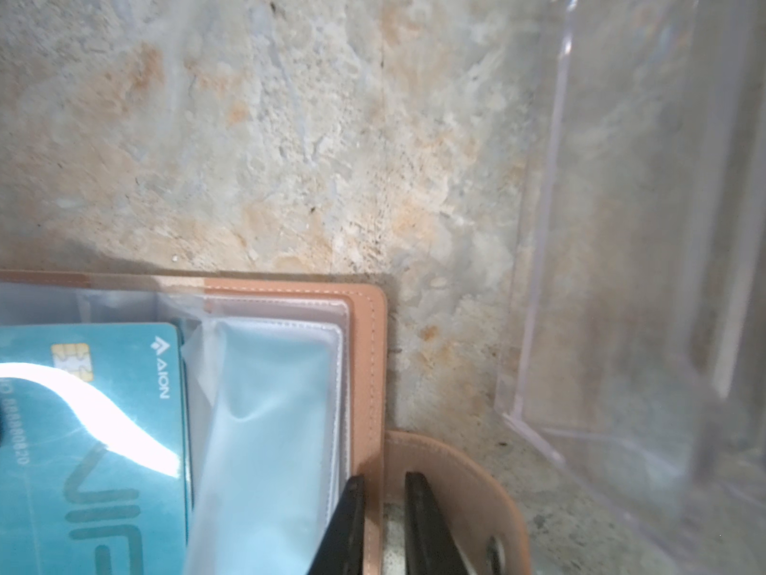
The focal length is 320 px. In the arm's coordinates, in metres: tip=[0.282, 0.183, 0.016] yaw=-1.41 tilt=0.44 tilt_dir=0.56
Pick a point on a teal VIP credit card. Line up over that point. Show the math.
Teal VIP credit card: pixel (91, 448)
Spot straight below the gripper: (390, 485)
Error right in the picture ≈ -0.092 m
Error up in the picture ≈ 0.009 m
Picture right, in the arm's axes = (cos(yaw), sin(yaw)) = (cos(-1.41), sin(-1.41)) = (0.160, -0.987)
Picture up, in the arm's axes = (-sin(yaw), cos(yaw)) = (0.987, 0.160)
Move = error right × picture right + error up × picture up = -0.092 × (0.160, -0.987) + 0.009 × (0.987, 0.160) = (-0.006, 0.092) m
Target = tip + move = (0.282, 0.183) + (-0.006, 0.092) = (0.276, 0.275) m
Length of the move = √((-0.006)² + 0.092²) = 0.092 m
Lined up to begin with (within 0.02 m)? 0.092 ≥ 0.02, so no
